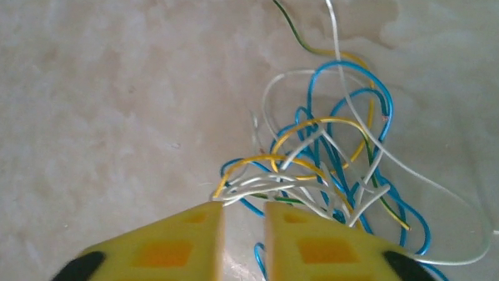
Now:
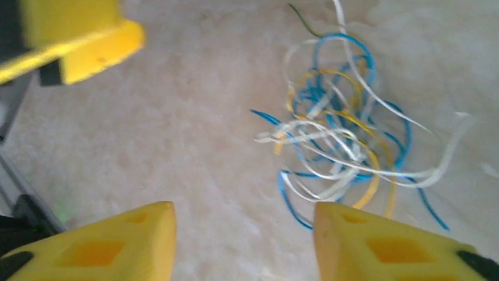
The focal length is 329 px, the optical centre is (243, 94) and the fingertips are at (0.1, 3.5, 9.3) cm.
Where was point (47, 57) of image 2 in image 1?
out of view
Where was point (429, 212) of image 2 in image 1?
out of view
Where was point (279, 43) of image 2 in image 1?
[257, 54]
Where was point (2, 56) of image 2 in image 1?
out of view
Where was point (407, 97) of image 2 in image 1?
[433, 155]
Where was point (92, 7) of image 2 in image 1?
out of view
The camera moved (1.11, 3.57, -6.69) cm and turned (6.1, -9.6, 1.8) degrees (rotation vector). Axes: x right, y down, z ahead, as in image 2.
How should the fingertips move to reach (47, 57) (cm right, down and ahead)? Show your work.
Match in image 1: out of view, so can't triangulate
Depth ≈ 12.2 cm
Right of the camera = (x − centre x) × depth / focal length = (47 − 243) × 12.2 / 329 = -7.3 cm
Down from the camera = (y − centre y) × depth / focal length = (57 − 94) × 12.2 / 329 = -1.4 cm
Offset = (right, down, depth) − fingertips = (-7.3, -1.4, 12.2) − (0.1, 3.5, 9.3) = (-7.4, -4.9, 2.9) cm
Between the fingers? no
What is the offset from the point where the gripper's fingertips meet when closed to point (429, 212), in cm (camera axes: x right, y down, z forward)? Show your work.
Match in image 1: out of view, so can't triangulate
Depth ≈ 16.7 cm
Right of the camera ≈ 9.6 cm
Down from the camera ≈ 6.1 cm
Offset = (right, down, depth) − fingertips = (9.6, 6.1, 16.7) − (0.1, 3.5, 9.3) = (9.5, 2.6, 7.4) cm
Between the fingers? no
